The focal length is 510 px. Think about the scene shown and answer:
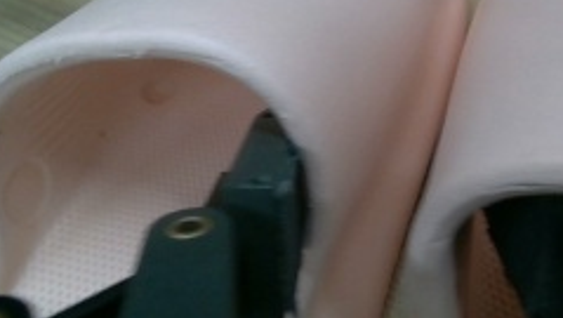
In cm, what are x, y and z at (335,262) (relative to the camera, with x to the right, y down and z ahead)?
(1.0, 1.8, 9.3)

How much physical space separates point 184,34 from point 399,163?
0.06m

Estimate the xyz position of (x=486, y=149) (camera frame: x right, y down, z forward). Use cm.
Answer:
(2.9, -0.1, 6.9)

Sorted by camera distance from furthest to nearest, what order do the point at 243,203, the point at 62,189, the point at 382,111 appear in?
1. the point at 62,189
2. the point at 382,111
3. the point at 243,203

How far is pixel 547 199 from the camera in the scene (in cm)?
6.8

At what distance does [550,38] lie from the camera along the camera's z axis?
0.08 meters

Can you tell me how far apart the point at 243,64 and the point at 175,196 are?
91mm

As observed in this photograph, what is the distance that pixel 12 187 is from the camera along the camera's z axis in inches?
5.47

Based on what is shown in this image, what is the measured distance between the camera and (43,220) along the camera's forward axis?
0.15 meters

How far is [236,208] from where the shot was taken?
0.246ft

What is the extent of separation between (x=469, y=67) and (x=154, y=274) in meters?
0.07

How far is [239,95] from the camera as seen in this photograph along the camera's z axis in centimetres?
17.1

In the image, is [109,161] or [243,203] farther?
[109,161]

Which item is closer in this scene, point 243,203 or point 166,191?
point 243,203

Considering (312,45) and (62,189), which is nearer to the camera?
(312,45)

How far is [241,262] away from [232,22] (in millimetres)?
37

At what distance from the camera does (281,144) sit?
0.08 meters

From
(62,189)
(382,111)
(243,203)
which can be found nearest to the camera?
(243,203)

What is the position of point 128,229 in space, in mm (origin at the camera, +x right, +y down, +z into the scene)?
(-43, 20, 155)

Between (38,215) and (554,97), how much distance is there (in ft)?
0.44

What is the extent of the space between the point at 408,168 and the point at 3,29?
0.665 ft

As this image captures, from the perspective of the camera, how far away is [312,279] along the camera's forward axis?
88 mm

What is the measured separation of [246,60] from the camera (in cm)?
7.7
